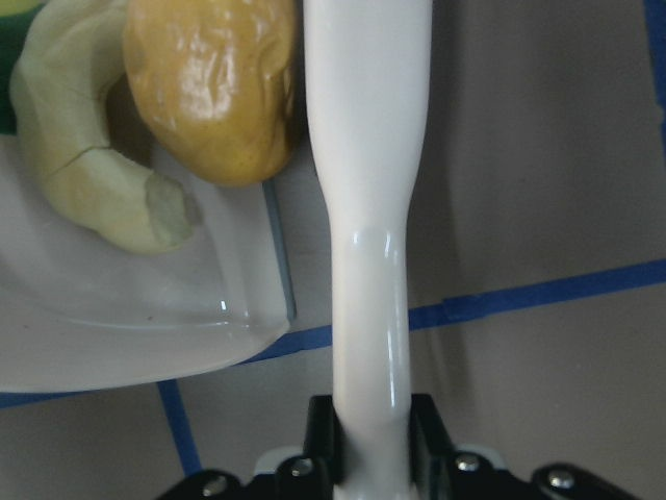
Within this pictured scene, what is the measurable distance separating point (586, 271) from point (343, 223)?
0.118 meters

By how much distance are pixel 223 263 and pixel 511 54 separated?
0.491 feet

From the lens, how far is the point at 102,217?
0.198 metres

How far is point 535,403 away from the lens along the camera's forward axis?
216 mm

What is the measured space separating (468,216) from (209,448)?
16.7 cm

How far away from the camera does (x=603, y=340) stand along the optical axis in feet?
0.681

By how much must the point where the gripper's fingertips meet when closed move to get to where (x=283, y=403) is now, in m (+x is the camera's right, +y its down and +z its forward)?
(-0.036, 0.014, 0.069)

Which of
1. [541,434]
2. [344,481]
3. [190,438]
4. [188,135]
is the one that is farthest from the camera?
[190,438]

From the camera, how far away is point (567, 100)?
19.2 centimetres

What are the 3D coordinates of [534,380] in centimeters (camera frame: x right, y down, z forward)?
(8.9, 5.7, 21.4)

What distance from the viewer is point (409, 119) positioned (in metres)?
0.148

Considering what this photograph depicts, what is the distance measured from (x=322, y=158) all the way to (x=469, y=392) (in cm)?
13.1

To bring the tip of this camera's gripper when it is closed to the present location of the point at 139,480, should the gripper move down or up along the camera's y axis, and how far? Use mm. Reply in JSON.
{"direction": "down", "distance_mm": 59}

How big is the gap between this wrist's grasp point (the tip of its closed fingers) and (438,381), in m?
0.068

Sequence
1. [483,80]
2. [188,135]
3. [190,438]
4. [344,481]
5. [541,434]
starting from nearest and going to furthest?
[344,481] → [188,135] → [483,80] → [541,434] → [190,438]

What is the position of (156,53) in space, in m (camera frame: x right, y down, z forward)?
(-0.061, -0.068, 0.166)

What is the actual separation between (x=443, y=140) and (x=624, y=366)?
0.125 m

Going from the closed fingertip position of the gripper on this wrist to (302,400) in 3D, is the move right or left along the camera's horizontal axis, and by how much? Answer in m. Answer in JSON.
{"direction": "left", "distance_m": 0.027}

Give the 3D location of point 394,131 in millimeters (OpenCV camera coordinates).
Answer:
(18, -36, 146)

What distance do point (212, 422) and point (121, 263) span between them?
0.290 feet

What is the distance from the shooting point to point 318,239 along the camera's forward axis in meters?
0.213

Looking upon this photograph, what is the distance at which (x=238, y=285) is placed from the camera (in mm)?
221

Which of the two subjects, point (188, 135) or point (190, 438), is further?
point (190, 438)

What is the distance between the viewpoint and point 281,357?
0.742ft

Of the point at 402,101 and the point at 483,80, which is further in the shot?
the point at 483,80

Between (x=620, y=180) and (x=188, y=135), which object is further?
(x=620, y=180)

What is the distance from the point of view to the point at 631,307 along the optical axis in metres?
0.204
